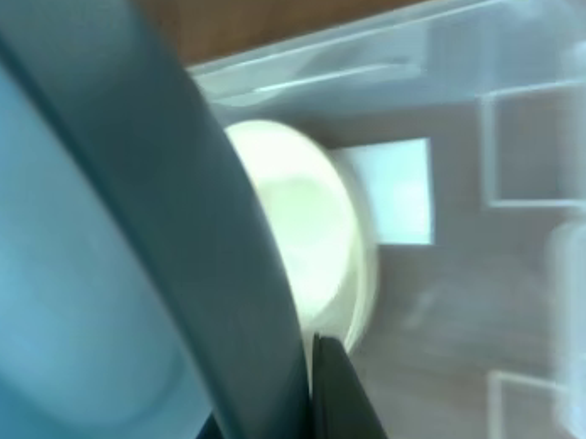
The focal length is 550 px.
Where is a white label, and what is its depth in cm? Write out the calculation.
Pixel: (389, 164)
Edges: (380, 144), (386, 244)
Size in the image = √((386 − 380)² + (244 − 144)²) = 100 px
True size ≈ 7.1 cm
Depth = focal length × true size / size in the image = 550 × 7.1 / 100 = 39.0 cm
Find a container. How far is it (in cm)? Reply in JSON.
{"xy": [460, 92], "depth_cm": 35.6}
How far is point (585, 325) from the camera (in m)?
0.303
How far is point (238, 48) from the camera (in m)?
0.504
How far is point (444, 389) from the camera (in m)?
0.357
